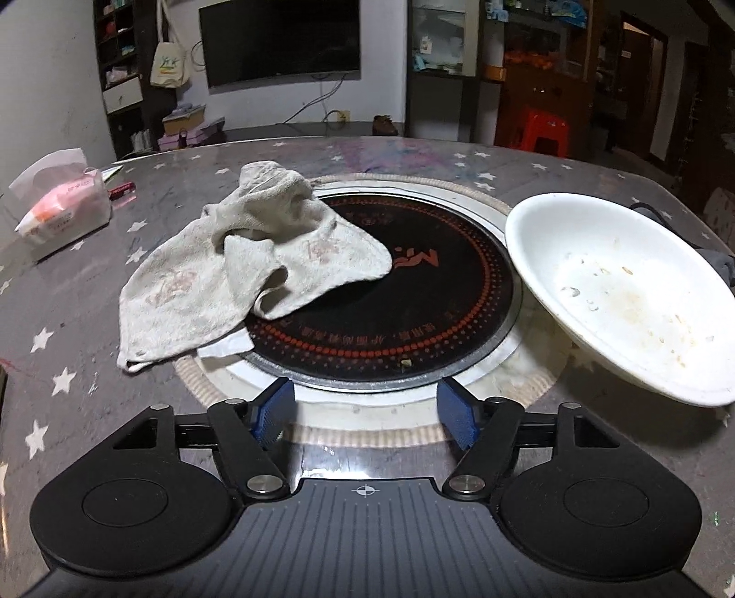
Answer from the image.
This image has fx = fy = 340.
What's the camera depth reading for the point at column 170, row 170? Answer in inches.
17.7in
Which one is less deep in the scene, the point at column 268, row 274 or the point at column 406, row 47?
the point at column 268, row 274
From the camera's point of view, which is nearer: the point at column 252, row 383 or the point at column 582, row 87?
the point at column 252, row 383
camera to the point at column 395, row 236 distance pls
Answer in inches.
11.4in
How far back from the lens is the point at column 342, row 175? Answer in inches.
15.4in
